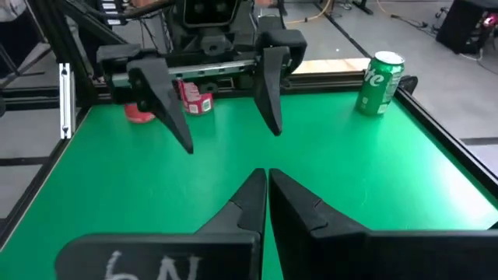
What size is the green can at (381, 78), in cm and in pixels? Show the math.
True size ≈ 13.0 cm
Opposite edges: (367, 114), (392, 52)
Apparent size = √((392 − 367)² + (114 − 52)²) = 67 px
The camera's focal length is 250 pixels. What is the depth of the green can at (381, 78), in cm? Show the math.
Distance = focal length × true size ÷ apparent size = 250 × 13.0 ÷ 67 = 48.5 cm
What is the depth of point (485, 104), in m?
2.031
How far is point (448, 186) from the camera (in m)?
0.407
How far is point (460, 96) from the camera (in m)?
2.130
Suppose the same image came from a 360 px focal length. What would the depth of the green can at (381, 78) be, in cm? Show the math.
Distance = focal length × true size ÷ apparent size = 360 × 13.0 ÷ 67 = 69.9 cm
